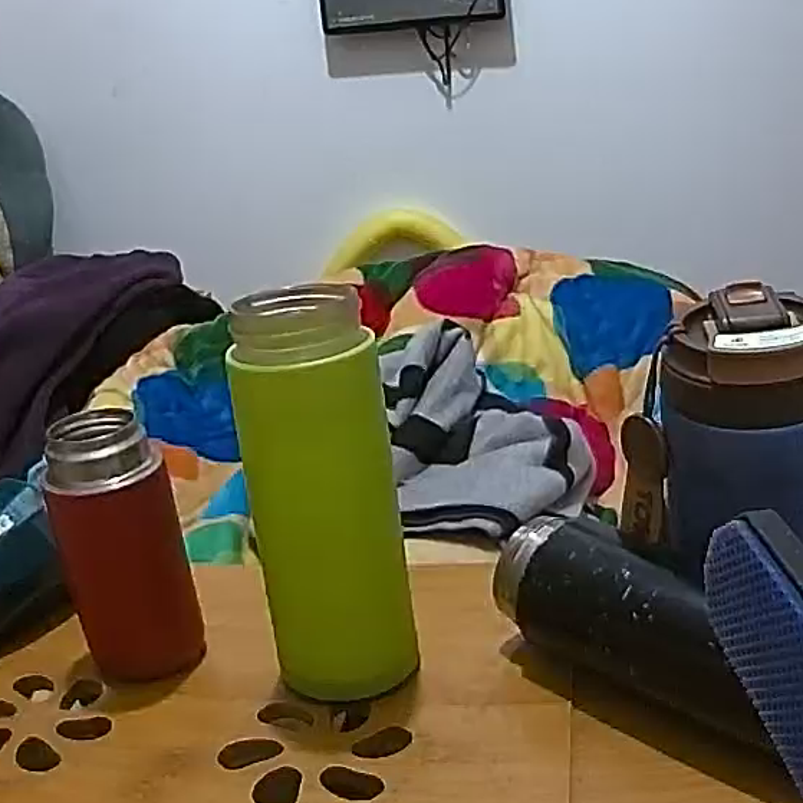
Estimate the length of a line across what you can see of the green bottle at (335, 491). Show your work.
Real size ≈ 6.0 cm
Edges: (248, 505), (393, 482)
Apparent size = √((393 − 248)² + (505 − 482)²) = 147 px
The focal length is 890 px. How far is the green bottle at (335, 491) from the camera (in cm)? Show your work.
Depth = focal length × real size / apparent size = 890 × 6.0 / 147 = 36.3 cm
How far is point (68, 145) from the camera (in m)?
2.157
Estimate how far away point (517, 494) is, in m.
0.676
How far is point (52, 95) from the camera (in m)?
2.131
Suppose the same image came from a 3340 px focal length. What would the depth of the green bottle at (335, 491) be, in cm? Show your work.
Depth = focal length × real size / apparent size = 3340 × 6.0 / 147 = 136.3 cm
